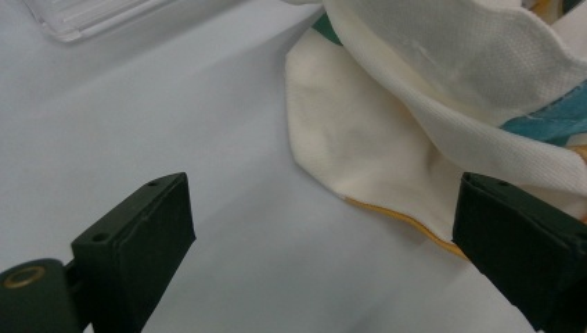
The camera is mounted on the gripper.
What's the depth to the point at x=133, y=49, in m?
About 0.151 metres.
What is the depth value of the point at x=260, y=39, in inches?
The camera is 6.4 inches from the point at x=260, y=39.
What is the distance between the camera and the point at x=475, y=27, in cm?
About 7.9 centimetres.
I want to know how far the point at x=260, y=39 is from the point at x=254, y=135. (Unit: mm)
53 millimetres or so.
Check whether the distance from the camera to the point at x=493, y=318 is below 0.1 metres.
no
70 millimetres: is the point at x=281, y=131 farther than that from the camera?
yes
